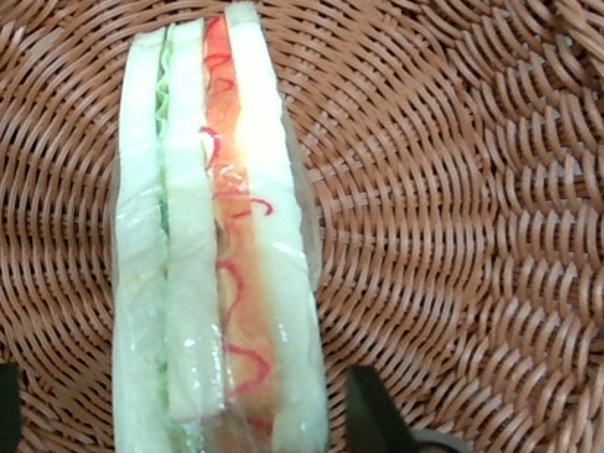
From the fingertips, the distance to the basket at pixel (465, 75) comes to 15.4 cm.
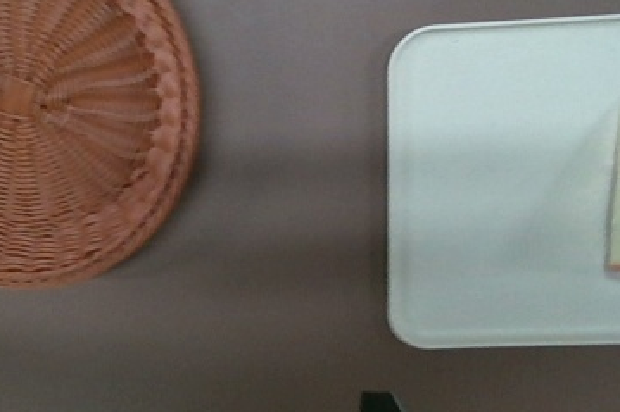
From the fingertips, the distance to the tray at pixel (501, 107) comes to 43.7 cm.
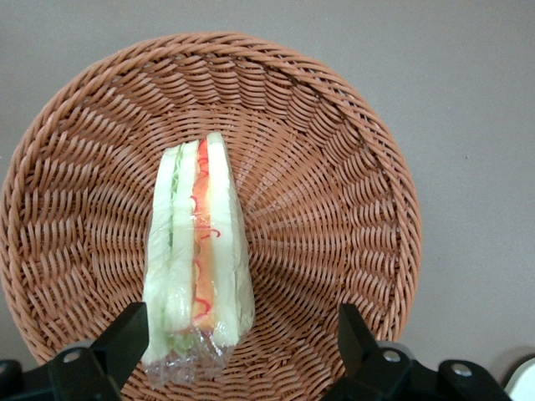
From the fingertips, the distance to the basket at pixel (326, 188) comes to 13.1 cm.
